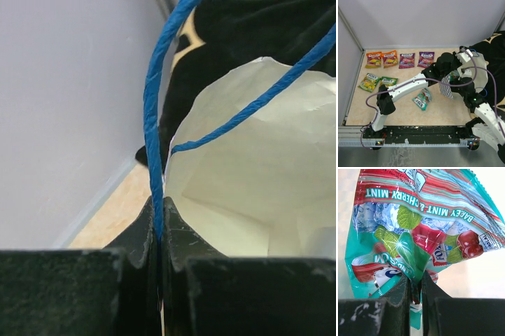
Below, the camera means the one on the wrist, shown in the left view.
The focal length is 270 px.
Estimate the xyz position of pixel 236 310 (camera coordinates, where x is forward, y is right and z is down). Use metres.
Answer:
(0.030, 0.007, 0.016)

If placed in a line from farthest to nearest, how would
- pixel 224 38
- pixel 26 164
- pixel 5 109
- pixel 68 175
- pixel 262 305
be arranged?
pixel 68 175 → pixel 26 164 → pixel 5 109 → pixel 224 38 → pixel 262 305

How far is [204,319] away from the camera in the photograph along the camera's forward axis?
0.096 ft

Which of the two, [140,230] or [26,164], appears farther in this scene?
[26,164]

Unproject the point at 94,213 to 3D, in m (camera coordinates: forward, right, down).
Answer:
(0.622, -0.168, 0.105)

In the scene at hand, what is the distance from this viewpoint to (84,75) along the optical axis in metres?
0.531

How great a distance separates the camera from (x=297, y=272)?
0.033 m

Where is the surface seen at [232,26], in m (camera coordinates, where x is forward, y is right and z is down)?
(0.385, 0.091, -0.198)

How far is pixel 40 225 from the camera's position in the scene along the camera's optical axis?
1.911 ft

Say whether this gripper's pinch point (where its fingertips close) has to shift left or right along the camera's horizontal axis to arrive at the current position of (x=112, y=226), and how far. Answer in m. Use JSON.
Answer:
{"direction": "left", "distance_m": 0.114}

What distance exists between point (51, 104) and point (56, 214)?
24.4cm

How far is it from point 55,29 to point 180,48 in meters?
0.220

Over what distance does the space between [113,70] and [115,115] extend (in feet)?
0.316

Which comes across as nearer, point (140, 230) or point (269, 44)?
point (140, 230)

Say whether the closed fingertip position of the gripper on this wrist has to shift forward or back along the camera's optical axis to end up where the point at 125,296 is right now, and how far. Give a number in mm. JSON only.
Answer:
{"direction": "back", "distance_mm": 109}

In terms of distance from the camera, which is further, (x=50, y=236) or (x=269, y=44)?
(x=50, y=236)

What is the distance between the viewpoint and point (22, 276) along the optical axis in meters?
0.032

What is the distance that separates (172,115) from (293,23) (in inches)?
8.94

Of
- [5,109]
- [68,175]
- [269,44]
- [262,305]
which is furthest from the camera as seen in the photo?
[68,175]

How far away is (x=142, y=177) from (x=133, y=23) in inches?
12.89

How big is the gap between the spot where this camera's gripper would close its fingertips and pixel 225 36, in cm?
32.7

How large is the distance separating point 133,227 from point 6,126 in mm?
467

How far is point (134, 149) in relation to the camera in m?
0.683

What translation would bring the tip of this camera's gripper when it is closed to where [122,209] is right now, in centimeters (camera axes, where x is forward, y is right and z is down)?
(44.6, -9.7, 7.2)

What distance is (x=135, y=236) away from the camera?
9.1 cm

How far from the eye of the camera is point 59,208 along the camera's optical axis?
23.65 inches

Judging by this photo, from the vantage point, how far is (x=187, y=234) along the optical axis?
93 mm
